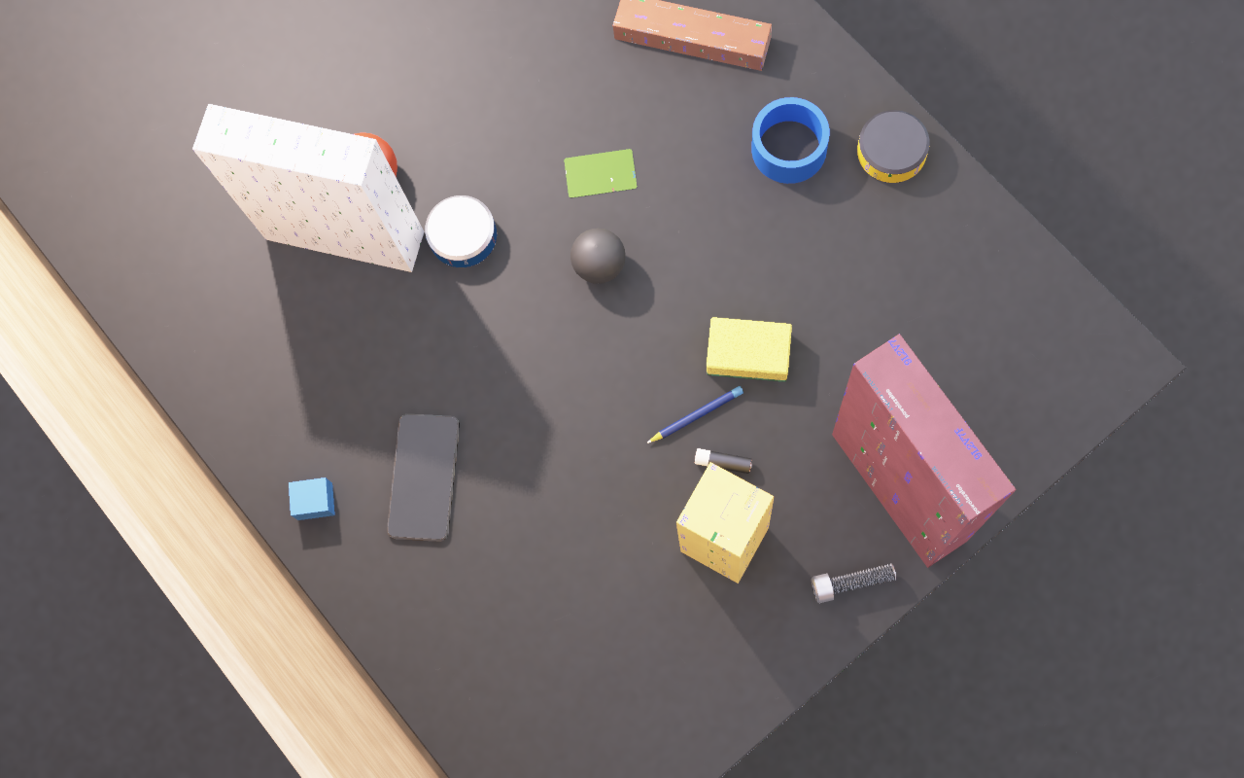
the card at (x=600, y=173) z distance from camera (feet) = 6.1
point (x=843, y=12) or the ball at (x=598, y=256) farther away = point (x=843, y=12)
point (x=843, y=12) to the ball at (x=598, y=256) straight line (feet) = 4.3
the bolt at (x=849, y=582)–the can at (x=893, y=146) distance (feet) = 1.7
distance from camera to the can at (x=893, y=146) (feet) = 6.0
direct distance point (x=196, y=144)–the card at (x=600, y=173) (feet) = 1.6
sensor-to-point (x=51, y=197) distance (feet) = 6.3
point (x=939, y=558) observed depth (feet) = 5.5
